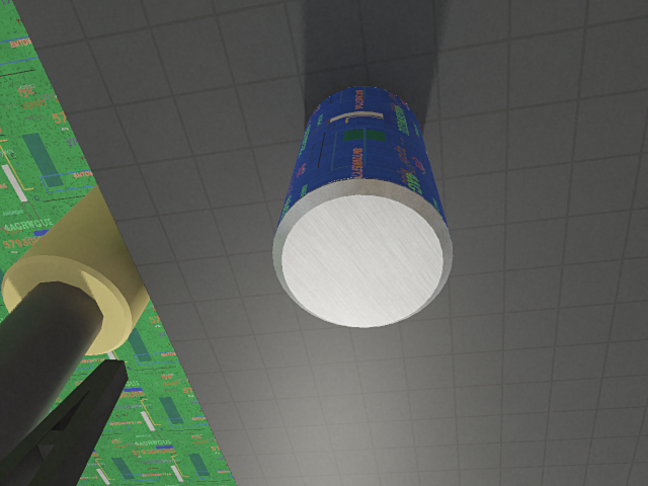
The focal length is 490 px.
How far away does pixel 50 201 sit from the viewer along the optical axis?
55.62 inches

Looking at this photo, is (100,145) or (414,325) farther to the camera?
(414,325)

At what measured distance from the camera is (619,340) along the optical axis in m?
0.346

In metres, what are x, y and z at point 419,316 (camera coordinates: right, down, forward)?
(0.067, 0.052, 0.347)

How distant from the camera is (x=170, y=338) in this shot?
14.77 inches

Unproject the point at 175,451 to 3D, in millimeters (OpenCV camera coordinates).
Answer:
(-610, 855, 2023)

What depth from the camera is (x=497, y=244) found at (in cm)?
31.1

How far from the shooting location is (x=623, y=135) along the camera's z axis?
0.268 meters

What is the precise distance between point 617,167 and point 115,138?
28.9 centimetres

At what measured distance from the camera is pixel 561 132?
0.269m

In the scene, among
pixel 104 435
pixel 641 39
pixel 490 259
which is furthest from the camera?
pixel 104 435

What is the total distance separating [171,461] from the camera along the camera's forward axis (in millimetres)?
2063

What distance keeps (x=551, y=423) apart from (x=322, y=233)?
328mm

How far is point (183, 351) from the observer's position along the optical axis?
0.382 m

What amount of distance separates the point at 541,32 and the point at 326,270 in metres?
0.169

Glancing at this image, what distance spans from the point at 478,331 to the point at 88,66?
0.978ft

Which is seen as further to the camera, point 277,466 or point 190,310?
point 277,466

